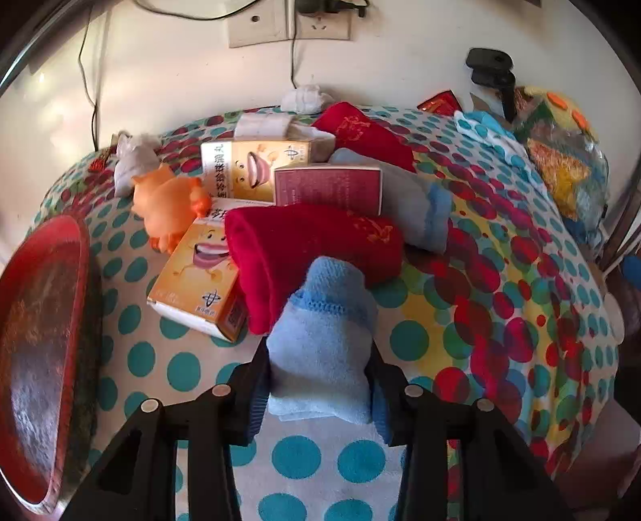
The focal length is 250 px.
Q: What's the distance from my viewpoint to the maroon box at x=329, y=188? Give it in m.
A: 0.136 meters
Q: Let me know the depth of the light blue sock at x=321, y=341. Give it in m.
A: 0.084 meters
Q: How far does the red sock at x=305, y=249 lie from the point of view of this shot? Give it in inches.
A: 4.1 inches
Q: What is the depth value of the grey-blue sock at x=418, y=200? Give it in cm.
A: 16.3 centimeters
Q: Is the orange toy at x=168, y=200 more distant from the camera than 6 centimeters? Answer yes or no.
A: Yes
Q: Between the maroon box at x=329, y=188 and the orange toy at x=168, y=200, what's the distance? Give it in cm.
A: 10.7 centimeters
